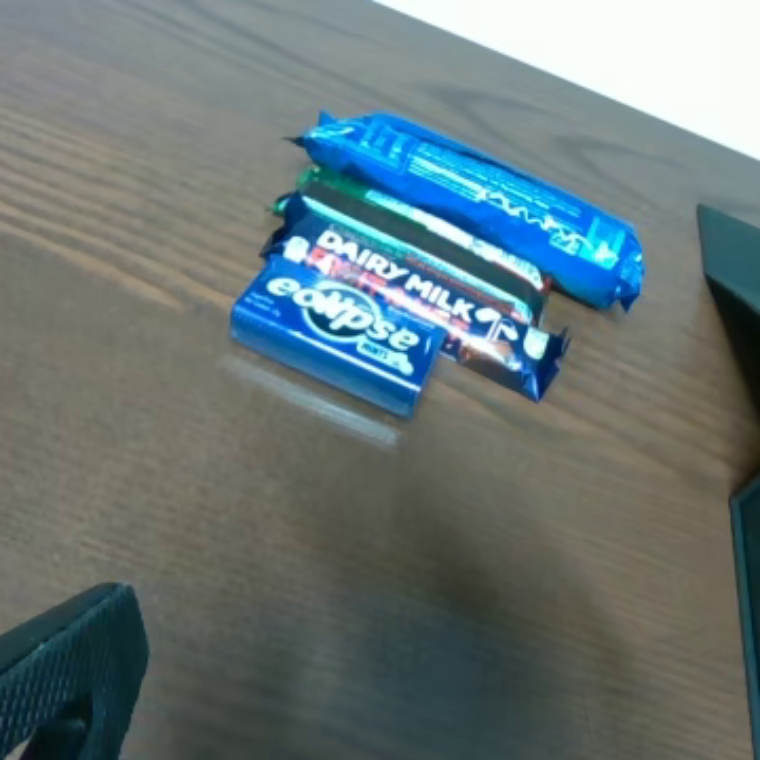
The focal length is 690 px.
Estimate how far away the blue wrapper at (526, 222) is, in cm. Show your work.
Actual size ≈ 17.1 cm
Endpoints: (322, 121), (639, 279)
Apparent size = sqrt((639 - 322)^2 + (279 - 121)^2) = 354 px
Distance from the camera = focal length * actual size / apparent size = 690 * 17.1 / 354 = 33.3 cm
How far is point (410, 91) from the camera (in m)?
0.441
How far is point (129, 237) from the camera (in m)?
0.290
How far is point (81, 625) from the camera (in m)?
0.082
